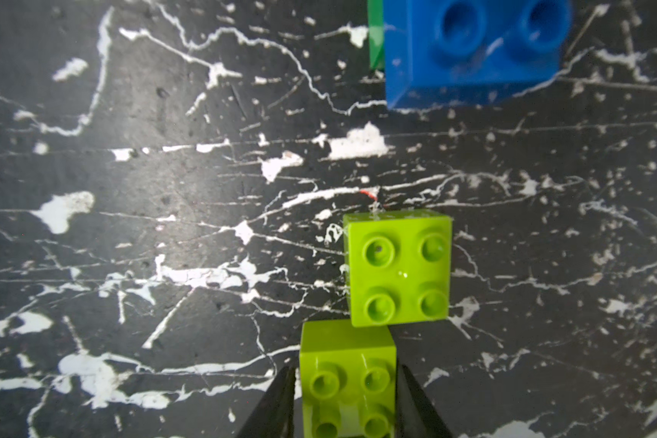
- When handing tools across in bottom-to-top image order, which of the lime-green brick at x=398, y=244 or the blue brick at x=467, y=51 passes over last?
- the blue brick
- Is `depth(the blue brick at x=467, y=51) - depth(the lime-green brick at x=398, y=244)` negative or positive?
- negative
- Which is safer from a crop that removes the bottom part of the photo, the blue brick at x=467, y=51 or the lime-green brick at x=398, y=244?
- the blue brick
